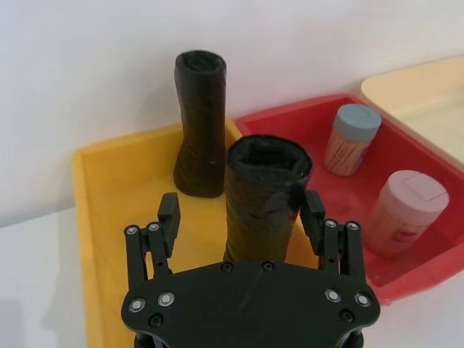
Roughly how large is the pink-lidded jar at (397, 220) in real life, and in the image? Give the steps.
True size: about 9.3 cm
Endpoints: (376, 253), (428, 176)
Apparent size = sqrt((428 - 376)^2 + (253 - 176)^2) = 93 px
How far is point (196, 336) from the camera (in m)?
0.091
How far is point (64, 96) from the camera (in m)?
0.261
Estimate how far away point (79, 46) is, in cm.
23.6
